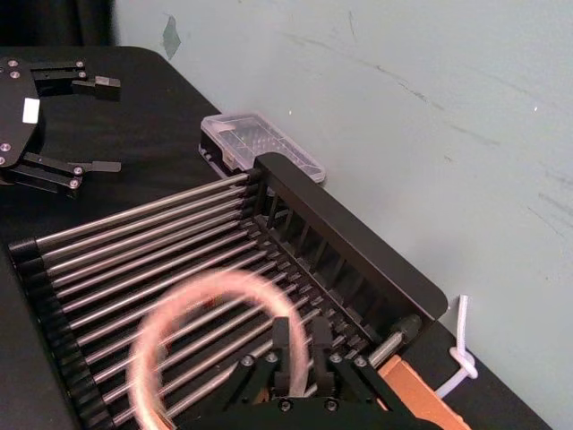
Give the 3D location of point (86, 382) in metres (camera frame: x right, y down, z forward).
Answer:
(-0.138, 0.111, 0.237)

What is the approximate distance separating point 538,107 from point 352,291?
0.20 m

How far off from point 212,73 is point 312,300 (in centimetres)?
43.5

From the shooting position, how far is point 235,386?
139 millimetres

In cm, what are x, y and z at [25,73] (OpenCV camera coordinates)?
(-18.9, -10.6, 25.1)

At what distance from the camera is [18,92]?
0.24 metres

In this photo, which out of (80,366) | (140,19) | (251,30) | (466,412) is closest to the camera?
(80,366)

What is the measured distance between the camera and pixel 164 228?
0.31 meters

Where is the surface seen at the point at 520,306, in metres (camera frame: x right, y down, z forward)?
(0.199, 0.074, 0.300)

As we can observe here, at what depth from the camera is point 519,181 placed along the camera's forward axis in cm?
27.4

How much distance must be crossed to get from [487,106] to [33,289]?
0.37 metres

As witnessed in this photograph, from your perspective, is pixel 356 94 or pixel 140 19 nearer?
pixel 356 94

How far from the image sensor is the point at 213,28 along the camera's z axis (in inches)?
21.45

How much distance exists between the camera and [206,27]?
56.0 cm

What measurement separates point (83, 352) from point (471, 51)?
37.4 cm

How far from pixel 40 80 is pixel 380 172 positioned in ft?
1.01

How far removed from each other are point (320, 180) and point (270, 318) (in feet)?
0.60

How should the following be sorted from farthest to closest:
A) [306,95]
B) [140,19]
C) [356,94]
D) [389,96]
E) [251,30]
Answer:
[140,19] → [251,30] → [306,95] → [356,94] → [389,96]

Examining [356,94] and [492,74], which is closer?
[492,74]

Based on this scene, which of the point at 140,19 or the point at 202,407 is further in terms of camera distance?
the point at 140,19

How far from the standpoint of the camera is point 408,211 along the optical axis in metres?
0.36

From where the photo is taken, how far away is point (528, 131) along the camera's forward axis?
0.26 m

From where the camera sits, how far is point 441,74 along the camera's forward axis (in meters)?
0.30
